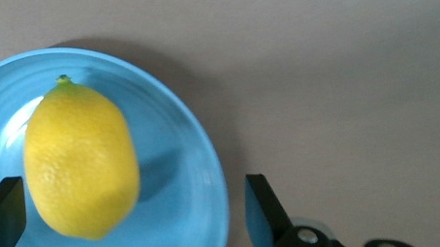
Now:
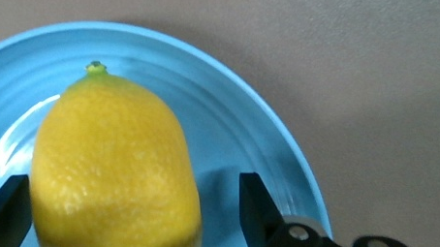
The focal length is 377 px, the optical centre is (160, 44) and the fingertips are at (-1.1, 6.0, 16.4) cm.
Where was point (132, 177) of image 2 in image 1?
[85, 156]
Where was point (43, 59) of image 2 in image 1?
[28, 73]
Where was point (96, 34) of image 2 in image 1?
[63, 54]
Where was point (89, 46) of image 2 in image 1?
[59, 61]
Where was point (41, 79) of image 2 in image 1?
[28, 86]
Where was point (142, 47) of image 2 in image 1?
[98, 61]
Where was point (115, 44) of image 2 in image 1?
[77, 59]
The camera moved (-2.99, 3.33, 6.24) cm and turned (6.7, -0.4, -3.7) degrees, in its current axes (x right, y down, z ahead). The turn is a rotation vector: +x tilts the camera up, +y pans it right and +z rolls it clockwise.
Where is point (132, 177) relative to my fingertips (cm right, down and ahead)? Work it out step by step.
Same point in image 1: (85, 156)
Lens distortion: small
With the camera's turn undone = (85, 156) rotated by (-6.7, 0.4, 3.7) degrees = (76, 200)
Disparity in x = 76 − 132 = -56 px
Pixels from centre = 76 − 160 = -84 px
Depth = (focal length × move right − pixels from centre × move ahead) ÷ disparity = (377 × (-2.99) − (-84) × 6.24) ÷ (-56) = (-1127.23 − (-524.16)) ÷ (-56) = -603.07 ÷ (-56) = 10.8 cm
Right of the camera = (x − centre x) × depth ÷ focal length = (132 − 160) × 10.8 ÷ 377 = -0.8 cm
Down from the camera = (y − centre y) × depth ÷ focal length = (177 − 44) × 10.8 ÷ 377 = 3.8 cm
Offset = (right, down, depth) − fingertips = (-0.8, 3.8, 10.8) − (-1.1, 6.0, 16.4) = (0.3, -2.2, -5.6) cm
If I closed now, would that point be between the fingertips? no
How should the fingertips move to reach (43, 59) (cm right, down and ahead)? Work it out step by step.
Same point in image 1: (28, 73)
Lens distortion: small
With the camera's turn undone = (28, 73) rotated by (-6.7, 0.4, 3.7) degrees = (26, 109)
Disparity in y = 109 − 59 = 50 px
Pixels from centre = 109 − 44 = 65 px
Depth = (focal length × move down − pixels from centre × move ahead) ÷ disparity = (377 × 3.33 − 65 × 6.24) ÷ 50 = (1255.41 − 405.6) ÷ 50 = 849.81 ÷ 50 = 17.0 cm
Right of the camera = (x − centre x) × depth ÷ focal length = (43 − 160) × 17.0 ÷ 377 = -5.3 cm
Down from the camera = (y − centre y) × depth ÷ focal length = (59 − 44) × 17.0 ÷ 377 = 0.7 cm
Offset = (right, down, depth) − fingertips = (-5.3, 0.7, 17.0) − (-1.1, 6.0, 16.4) = (-4.2, -5.3, 0.6) cm
If I closed now, would that point be between the fingertips? no
